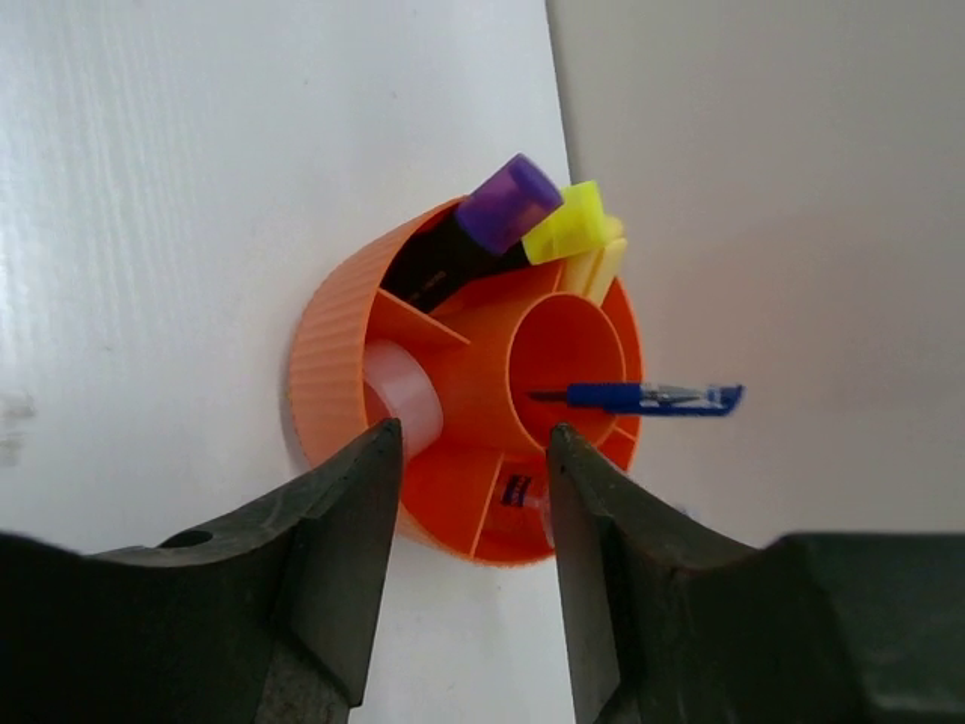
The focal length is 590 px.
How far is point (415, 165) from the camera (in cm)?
32.2
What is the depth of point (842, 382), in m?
0.283
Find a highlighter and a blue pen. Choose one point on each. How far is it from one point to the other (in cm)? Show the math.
Highlighter: pixel (450, 252), depth: about 22.8 cm
Blue pen: pixel (618, 398), depth: about 22.4 cm
Difference in the image plane: about 8.5 cm
Depth difference = 22.8 - 22.4 = 0.4 cm
Total distance = sqrt(difference in the image plane^2 + depth difference^2) = sqrt(8.5^2 + 0.4^2) = 8.5 cm
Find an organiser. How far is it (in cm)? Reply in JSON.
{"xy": [510, 335], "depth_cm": 20.3}
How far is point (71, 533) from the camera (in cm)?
22.0
